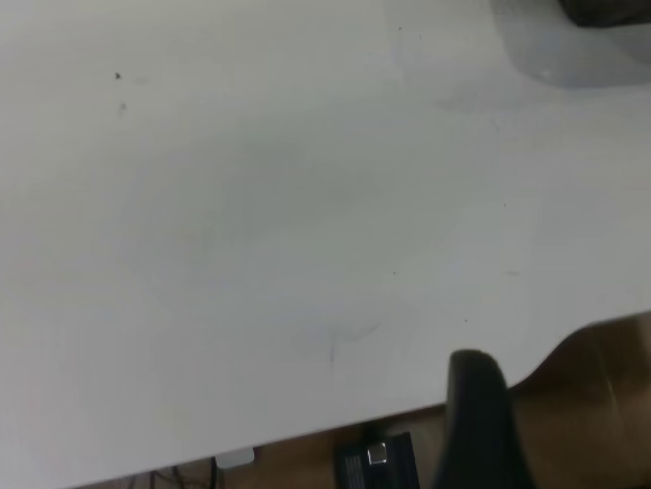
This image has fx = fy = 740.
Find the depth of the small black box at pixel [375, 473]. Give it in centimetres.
around 109.0 cm
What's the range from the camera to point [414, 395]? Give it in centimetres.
around 40.1 cm
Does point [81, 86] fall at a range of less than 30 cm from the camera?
no
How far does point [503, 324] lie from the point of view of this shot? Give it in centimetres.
around 40.8 cm
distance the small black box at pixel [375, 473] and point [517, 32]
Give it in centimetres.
around 78.9 cm
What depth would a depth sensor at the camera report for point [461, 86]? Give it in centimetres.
around 44.7 cm
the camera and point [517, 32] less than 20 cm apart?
no
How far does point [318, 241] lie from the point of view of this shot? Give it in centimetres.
around 42.5 cm
